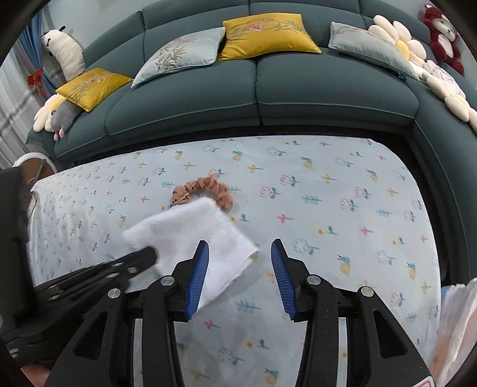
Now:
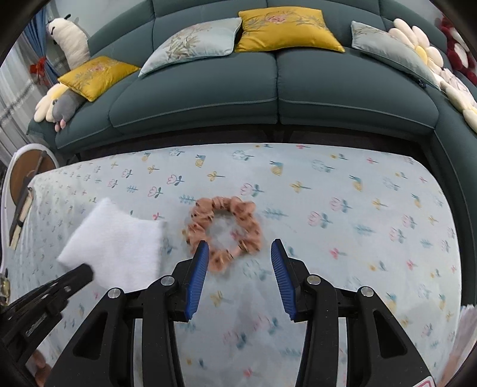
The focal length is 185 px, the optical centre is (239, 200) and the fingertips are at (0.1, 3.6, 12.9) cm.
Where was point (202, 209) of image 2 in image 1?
[179, 194]
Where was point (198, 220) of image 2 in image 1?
[178, 202]
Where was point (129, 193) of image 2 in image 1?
[123, 185]
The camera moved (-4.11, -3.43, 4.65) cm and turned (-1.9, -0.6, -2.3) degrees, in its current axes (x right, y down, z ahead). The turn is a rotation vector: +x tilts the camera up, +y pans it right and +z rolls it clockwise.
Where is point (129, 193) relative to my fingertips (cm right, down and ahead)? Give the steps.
In image 1: (123, 185)
Lens distortion: too large to triangulate
Estimated depth ~ 22.9 cm
Right of the camera ~ -15.6 cm
Down from the camera ~ -0.9 cm
From the fingertips = (right, down, depth) - fingertips = (-15.6, -0.9, 22.9) - (0.1, 3.6, 12.9) = (-15.7, -4.5, 10.0) cm
Is that point where the fingertips would close? no
